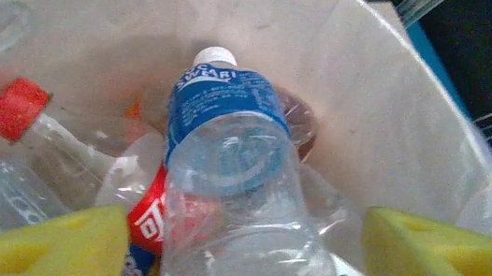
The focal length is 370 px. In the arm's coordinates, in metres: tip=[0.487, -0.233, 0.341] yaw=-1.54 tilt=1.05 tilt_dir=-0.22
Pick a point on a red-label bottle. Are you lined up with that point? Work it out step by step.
Red-label bottle: at (156, 214)
Where the gripper would land if lowered vertically: (200, 241)
Offset right in the picture ≈ -0.002 m
Offset up in the picture ≈ 0.022 m
Picture right, in the arm's axes = (cos(yaw), sin(yaw)) = (cos(-1.54), sin(-1.54)) = (0.031, -1.000)
Picture up, in the arm's axes = (-sin(yaw), cos(yaw)) = (1.000, 0.031)
Move = offset right * picture right + offset up * picture up = -0.002 * (0.031, -1.000) + 0.022 * (1.000, 0.031) = (0.022, 0.003) m
New position = tip + move = (0.487, -0.233) + (0.022, 0.003) = (0.509, -0.230) m
Distance to move = sqrt(0.022^2 + 0.003^2) = 0.022 m
Lined up (within 0.02 m)? 0.022 >= 0.02, so no
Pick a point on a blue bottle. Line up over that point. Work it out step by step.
Blue bottle: at (224, 119)
Where the gripper would land if lowered vertically: (200, 241)
Offset right in the picture ≈ 0.012 m
Offset up in the picture ≈ 0.053 m
Picture right, in the arm's axes = (cos(yaw), sin(yaw)) = (cos(-1.54), sin(-1.54)) = (0.031, -1.000)
Picture up, in the arm's axes = (-sin(yaw), cos(yaw)) = (1.000, 0.031)
Move = offset right * picture right + offset up * picture up = 0.012 * (0.031, -1.000) + 0.053 * (1.000, 0.031) = (0.053, -0.010) m
New position = tip + move = (0.487, -0.233) + (0.053, -0.010) = (0.540, -0.243) m
Distance to move = sqrt(0.053^2 + (-0.010)^2) = 0.054 m
Lined up to begin with (within 0.02 m)? 0.054 >= 0.02, so no
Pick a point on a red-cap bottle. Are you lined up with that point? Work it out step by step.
Red-cap bottle: at (14, 108)
Where the gripper would land if lowered vertically: (200, 241)
Offset right in the picture ≈ -0.079 m
Offset up in the picture ≈ 0.060 m
Picture right, in the arm's axes = (cos(yaw), sin(yaw)) = (cos(-1.54), sin(-1.54)) = (0.031, -1.000)
Picture up, in the arm's axes = (-sin(yaw), cos(yaw)) = (1.000, 0.031)
Move = offset right * picture right + offset up * picture up = -0.079 * (0.031, -1.000) + 0.060 * (1.000, 0.031) = (0.058, 0.081) m
New position = tip + move = (0.487, -0.233) + (0.058, 0.081) = (0.545, -0.152) m
Distance to move = sqrt(0.058^2 + 0.081^2) = 0.100 m
Lined up (within 0.02 m)? 0.100 >= 0.02, so no
